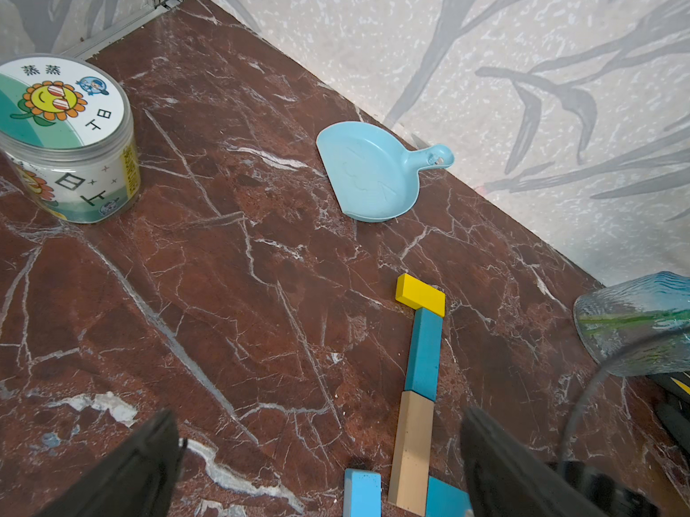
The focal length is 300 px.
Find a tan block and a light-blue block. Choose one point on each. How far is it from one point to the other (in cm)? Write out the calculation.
Tan block: at (410, 470), depth ≈ 26.9 cm
Light-blue block: at (362, 486), depth ≈ 24.8 cm
Difference across the image ≈ 4.6 cm
Depth difference = 26.9 − 24.8 = 2.1 cm
Straight-line distance = √(difference across the image² + depth difference²) = √(4.6² + 2.1²) = 5.1 cm
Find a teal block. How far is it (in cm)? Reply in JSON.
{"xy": [448, 503], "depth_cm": 27.1}
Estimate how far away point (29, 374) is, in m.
0.21
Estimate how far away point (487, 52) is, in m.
0.40
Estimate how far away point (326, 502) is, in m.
0.25
